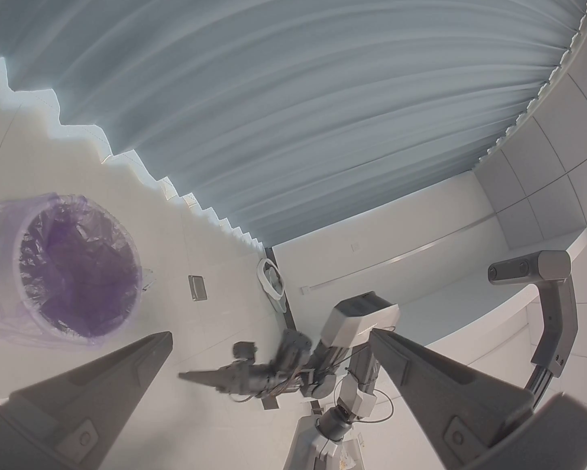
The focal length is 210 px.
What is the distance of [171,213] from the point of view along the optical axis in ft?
2.772

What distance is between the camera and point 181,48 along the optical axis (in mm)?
377

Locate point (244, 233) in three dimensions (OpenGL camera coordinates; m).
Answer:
(-0.406, 0.012, -1.731)

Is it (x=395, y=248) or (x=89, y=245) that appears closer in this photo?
(x=89, y=245)

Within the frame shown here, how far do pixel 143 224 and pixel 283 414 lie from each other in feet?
5.051

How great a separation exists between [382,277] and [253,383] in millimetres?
2168

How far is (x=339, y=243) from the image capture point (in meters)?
2.268

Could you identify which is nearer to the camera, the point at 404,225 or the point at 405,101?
the point at 405,101

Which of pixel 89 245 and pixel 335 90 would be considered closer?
pixel 89 245

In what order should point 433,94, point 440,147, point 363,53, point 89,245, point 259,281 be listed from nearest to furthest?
1. point 89,245
2. point 363,53
3. point 433,94
4. point 440,147
5. point 259,281

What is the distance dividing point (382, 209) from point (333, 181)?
115.5cm

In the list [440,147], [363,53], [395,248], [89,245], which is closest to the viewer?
[89,245]

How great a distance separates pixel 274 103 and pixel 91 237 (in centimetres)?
68.3

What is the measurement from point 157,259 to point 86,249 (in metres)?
0.445

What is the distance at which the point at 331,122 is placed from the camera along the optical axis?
2.759 ft

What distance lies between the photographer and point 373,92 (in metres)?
0.733

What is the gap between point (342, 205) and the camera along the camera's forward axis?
1.867 meters

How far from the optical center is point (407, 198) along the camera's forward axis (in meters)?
2.225

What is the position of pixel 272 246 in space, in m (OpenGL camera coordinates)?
(-0.231, -0.129, -2.360)

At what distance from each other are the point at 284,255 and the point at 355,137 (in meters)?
1.562

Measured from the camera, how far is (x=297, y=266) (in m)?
2.292

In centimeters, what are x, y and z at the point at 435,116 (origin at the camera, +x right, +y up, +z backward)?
(83.2, 66.5, -99.4)

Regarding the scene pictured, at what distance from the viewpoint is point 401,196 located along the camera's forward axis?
7.233 ft
